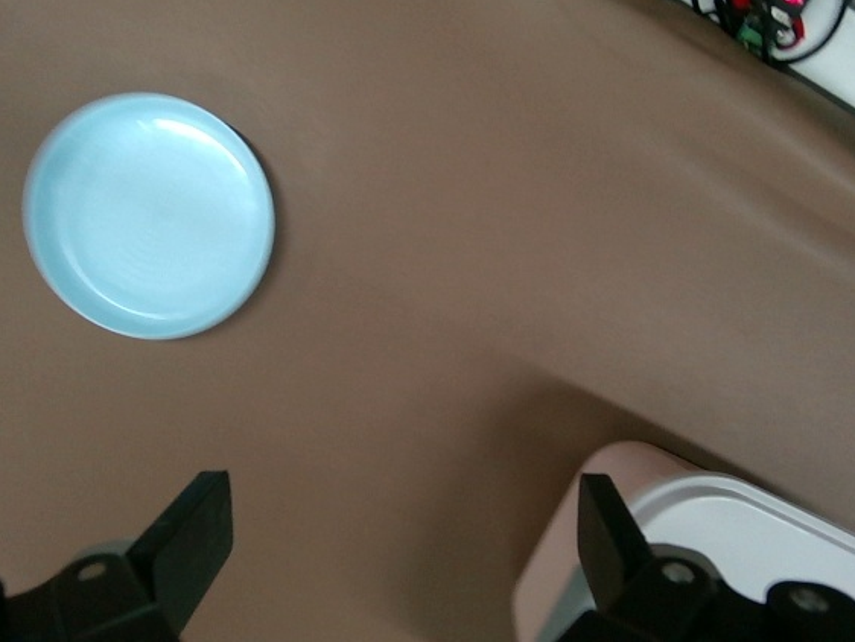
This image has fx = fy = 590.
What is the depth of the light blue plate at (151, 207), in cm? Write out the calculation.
Actual span ~ 19.4 cm
Edge pixels: (58, 125), (238, 305)
Span in pixels = sqrt((238 - 58)**2 + (305 - 125)**2) = 255 px
Depth = focal length * actual span / span in pixels = 590 * 19.4 / 255 = 44.9 cm
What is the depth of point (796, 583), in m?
0.10
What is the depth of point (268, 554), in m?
0.49
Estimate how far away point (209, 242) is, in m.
0.47
